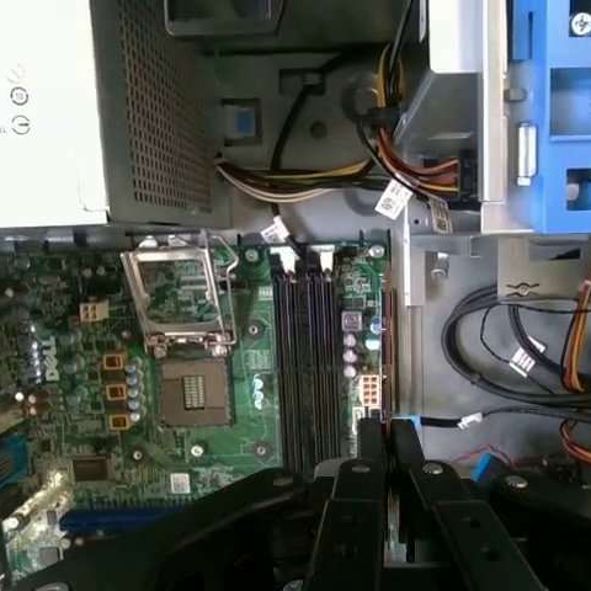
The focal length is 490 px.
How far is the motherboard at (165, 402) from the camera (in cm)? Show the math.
Real size: about 21.7 cm
Edge pixels: (24, 416), (383, 381)
Size in the image = sqrt((383 - 24)^2 + (416 - 381)^2) = 361 px
Depth = focal length * real size / size in the image = 490 * 21.7 / 361 = 29.5 cm
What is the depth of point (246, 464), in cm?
29.9
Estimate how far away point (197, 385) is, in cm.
29.0
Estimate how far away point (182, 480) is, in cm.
29.8
